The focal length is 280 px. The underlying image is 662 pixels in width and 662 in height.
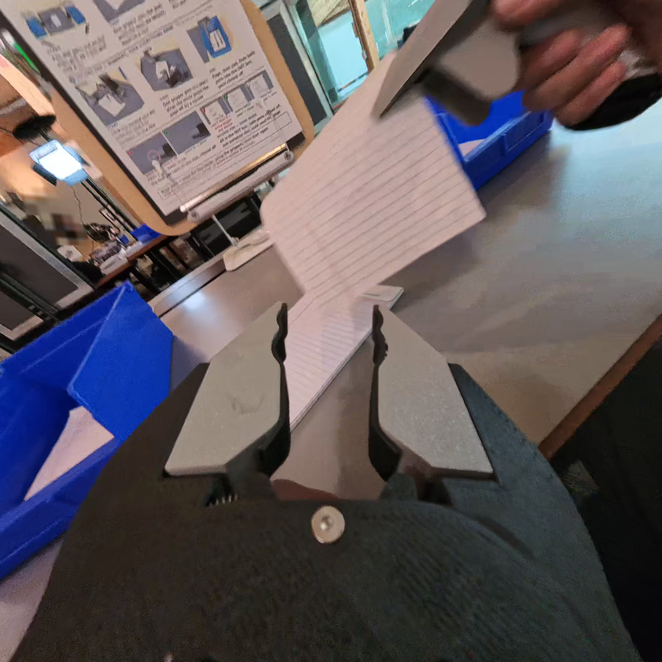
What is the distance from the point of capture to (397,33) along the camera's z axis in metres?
4.781

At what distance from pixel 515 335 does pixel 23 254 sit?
1.033 metres

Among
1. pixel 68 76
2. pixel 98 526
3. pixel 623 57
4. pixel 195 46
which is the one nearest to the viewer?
pixel 98 526

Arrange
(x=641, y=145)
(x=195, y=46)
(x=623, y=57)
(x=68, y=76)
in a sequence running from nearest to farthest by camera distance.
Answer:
(x=623, y=57) → (x=641, y=145) → (x=68, y=76) → (x=195, y=46)

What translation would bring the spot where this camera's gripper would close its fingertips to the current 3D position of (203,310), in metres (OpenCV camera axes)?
(-0.221, -0.020, 0.329)

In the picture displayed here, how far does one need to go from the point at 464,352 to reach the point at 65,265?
0.976m

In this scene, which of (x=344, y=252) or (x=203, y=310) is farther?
(x=203, y=310)

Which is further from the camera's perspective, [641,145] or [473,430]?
[641,145]

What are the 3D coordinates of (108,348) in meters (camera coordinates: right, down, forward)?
(-0.211, 0.017, 0.263)

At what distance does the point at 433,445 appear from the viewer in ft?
0.222

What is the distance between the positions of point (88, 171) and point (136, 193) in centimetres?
271.7

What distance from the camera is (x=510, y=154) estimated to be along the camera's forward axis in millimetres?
340

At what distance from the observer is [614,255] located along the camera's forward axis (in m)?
0.196

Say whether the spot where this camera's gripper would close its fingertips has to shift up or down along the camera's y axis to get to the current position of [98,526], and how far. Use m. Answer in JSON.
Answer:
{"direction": "down", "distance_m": 0.052}

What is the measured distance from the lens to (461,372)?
9.0 centimetres

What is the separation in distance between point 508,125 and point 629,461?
0.347 metres

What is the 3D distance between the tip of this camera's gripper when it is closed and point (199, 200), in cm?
44.7

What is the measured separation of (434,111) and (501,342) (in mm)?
431

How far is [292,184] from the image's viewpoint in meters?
0.197

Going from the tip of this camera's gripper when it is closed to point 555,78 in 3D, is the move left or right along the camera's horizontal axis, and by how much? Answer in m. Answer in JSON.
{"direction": "right", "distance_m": 0.133}

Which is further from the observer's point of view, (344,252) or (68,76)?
(68,76)

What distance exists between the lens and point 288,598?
42 millimetres

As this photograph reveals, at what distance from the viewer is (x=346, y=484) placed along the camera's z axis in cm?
16.6

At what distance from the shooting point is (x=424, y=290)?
260 mm

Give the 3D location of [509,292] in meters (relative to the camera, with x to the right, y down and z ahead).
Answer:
(0.138, -0.029, 0.214)

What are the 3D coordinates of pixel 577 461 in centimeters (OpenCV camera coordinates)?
(14.8, 7.8, 16.7)
